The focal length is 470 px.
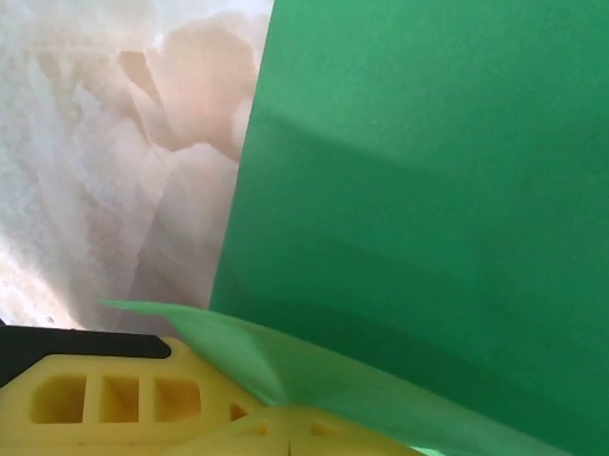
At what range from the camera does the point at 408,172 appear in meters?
0.074

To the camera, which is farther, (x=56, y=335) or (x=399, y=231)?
(x=56, y=335)

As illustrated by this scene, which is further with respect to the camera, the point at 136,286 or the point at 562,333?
the point at 136,286

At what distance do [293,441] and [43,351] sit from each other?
0.058 metres

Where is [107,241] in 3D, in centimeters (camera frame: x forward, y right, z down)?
(13.3, -5.7, 0.4)

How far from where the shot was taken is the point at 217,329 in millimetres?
93

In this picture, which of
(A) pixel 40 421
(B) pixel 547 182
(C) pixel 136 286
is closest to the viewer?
(B) pixel 547 182

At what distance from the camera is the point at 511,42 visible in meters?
0.063

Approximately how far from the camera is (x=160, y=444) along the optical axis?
8.8cm

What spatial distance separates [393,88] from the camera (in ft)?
0.239

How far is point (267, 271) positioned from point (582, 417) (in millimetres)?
60

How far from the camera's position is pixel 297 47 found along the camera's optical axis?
0.263 ft

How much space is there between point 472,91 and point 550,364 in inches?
1.64

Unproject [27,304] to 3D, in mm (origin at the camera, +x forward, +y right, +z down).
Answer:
(182, -112, 31)

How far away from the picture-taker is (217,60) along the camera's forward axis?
0.296ft

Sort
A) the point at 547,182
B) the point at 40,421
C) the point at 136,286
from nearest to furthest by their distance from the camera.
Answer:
the point at 547,182, the point at 40,421, the point at 136,286

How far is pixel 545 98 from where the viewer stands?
0.062 metres

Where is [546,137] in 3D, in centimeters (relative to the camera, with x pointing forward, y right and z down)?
(6.3, 3.2, -1.2)

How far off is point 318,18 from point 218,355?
0.223 feet

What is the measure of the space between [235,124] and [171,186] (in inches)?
1.04

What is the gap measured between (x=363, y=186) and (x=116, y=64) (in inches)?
2.65

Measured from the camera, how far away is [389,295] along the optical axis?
0.267 feet

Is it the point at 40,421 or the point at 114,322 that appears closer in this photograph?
the point at 40,421
